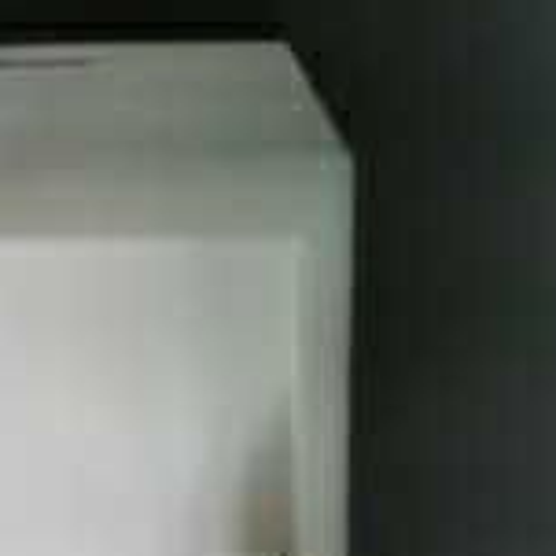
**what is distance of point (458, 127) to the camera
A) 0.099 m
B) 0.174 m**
B

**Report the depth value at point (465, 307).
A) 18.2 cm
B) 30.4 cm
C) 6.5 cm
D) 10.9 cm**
A

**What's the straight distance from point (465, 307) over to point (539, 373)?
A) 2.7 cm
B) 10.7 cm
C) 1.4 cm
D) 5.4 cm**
A

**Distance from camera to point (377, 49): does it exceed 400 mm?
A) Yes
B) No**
B

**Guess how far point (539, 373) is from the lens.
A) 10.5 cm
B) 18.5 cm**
B

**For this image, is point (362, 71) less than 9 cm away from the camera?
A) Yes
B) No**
B

